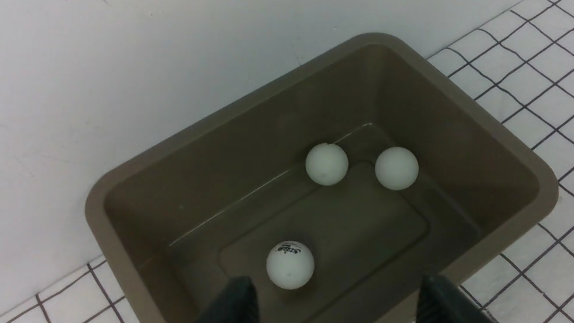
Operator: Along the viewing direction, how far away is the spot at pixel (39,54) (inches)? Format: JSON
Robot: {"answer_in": 13.2}
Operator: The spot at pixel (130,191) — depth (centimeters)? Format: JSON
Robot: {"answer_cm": 42.9}
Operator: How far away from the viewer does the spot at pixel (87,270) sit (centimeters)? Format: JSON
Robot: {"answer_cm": 47.9}
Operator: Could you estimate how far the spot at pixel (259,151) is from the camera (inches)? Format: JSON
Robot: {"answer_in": 19.0}
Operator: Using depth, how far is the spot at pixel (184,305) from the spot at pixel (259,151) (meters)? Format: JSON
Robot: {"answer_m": 0.147}
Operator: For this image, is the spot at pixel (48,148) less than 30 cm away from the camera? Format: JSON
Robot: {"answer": false}
